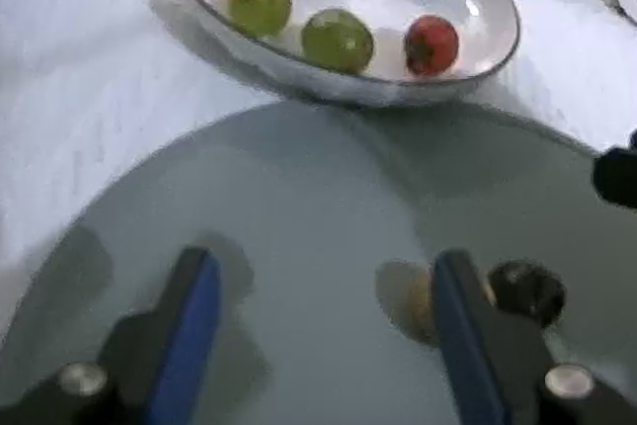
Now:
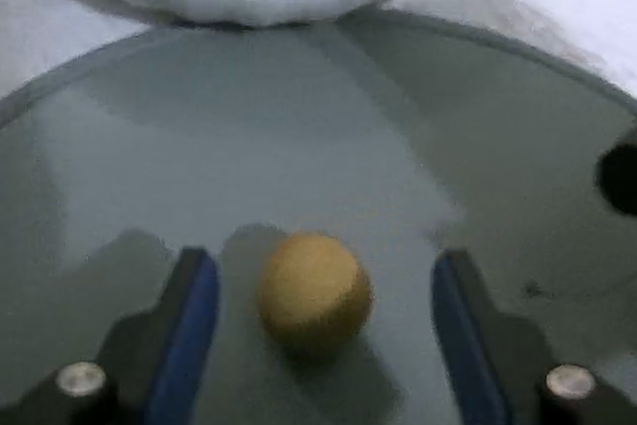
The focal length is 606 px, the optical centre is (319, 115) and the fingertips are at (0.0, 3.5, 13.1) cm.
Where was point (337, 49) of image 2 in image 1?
[425, 132]
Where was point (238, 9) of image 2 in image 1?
[358, 93]
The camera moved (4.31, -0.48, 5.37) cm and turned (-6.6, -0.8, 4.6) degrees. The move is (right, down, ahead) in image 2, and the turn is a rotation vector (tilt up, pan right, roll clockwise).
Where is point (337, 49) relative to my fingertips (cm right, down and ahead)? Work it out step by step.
Match in image 1: (425, 132)
Lens distortion: small
With the camera's turn undone = (425, 132) rotated by (6.6, 0.8, -4.6) degrees = (432, 53)
Shift in x = 432 − 337 = 95 px
Pixels from centre = 432 − 319 = 113 px
Depth = (focal length × move right − pixels from centre × move ahead) / shift = (606 × 4.31 − 113 × 5.37) / 95 = (2611.86 − 606.81) / 95 = 2005.05 / 95 = 21.1 cm
Right of the camera = (x − centre x) × depth / focal length = (337 − 319) × 21.1 / 606 = 0.6 cm
Down from the camera = (y − centre y) × depth / focal length = (49 − 115) × 21.1 / 606 = -2.3 cm
From the fingertips = (right, down, depth) − fingertips = (0.6, -2.3, 21.1) − (0.0, 3.5, 13.1) = (0.6, -5.8, 8.0) cm
Between the fingers? no
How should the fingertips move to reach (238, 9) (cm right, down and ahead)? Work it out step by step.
Match in image 1: (358, 93)
Lens distortion: small
With the camera's turn undone = (358, 93) rotated by (6.6, 0.8, -4.6) degrees = (362, 19)
Shift in x = 362 − 238 = 124 px
Pixels from centre = 362 − 319 = 43 px
Depth = (focal length × move right − pixels from centre × move ahead) / shift = (606 × 4.31 − 43 × 5.37) / 124 = (2611.86 − 230.91) / 124 = 2380.95 / 124 = 19.2 cm
Right of the camera = (x − centre x) × depth / focal length = (238 − 319) × 19.2 / 606 = -2.6 cm
Down from the camera = (y − centre y) × depth / focal length = (9 − 115) × 19.2 / 606 = -3.4 cm
From the fingertips = (right, down, depth) − fingertips = (-2.6, -3.4, 19.2) − (0.0, 3.5, 13.1) = (-2.6, -6.9, 6.1) cm
Between the fingers? no
